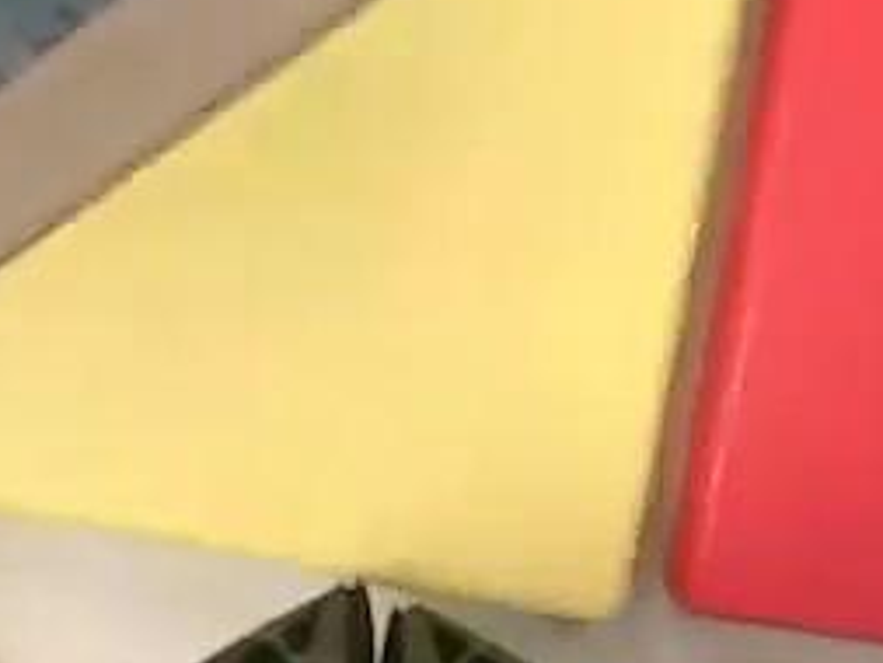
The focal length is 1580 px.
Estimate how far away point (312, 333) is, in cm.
12.9
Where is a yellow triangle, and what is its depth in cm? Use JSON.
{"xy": [361, 326], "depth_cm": 12.9}
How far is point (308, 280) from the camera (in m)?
0.13
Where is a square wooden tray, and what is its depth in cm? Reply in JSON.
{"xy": [190, 50], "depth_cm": 12.4}
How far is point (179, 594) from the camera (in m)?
0.14
